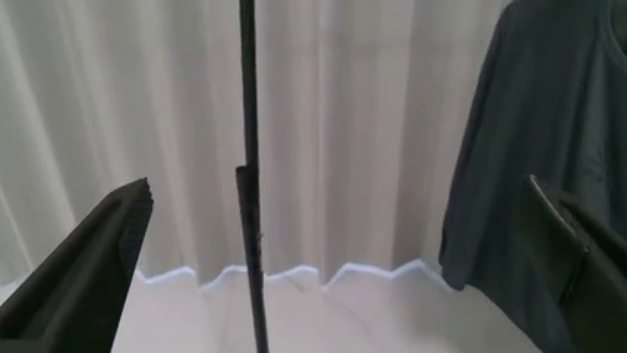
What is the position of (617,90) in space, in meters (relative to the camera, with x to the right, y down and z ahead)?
(0.426, -0.120, 0.685)

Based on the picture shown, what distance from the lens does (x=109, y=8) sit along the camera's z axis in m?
1.214

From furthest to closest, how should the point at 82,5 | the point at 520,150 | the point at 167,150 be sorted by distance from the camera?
the point at 167,150 > the point at 82,5 > the point at 520,150

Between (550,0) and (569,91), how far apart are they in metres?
0.140

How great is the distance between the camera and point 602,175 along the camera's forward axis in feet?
2.390

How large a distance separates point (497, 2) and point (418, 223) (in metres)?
0.700

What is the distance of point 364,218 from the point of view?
1.566 metres

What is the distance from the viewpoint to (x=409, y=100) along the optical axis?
135.9cm

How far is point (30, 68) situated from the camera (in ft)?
4.087

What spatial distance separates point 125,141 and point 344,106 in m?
0.654

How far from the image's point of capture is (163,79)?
1.294 metres

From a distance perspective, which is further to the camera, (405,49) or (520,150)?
(405,49)

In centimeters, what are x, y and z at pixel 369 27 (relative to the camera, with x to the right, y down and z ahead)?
(14.5, -38.7, 126.6)

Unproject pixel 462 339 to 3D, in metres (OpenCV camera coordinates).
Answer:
(0.438, 0.482, 1.387)

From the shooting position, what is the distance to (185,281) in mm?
1580

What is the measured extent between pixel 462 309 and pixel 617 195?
865 millimetres

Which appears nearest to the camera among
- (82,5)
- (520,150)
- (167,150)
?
(520,150)

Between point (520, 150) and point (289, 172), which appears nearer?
point (520, 150)

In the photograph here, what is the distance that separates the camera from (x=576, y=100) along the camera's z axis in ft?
2.389

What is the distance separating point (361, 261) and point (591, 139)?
1.013m

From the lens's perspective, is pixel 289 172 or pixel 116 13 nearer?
pixel 116 13

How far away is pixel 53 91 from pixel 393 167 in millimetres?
1000

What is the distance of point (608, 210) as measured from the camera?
72.9cm
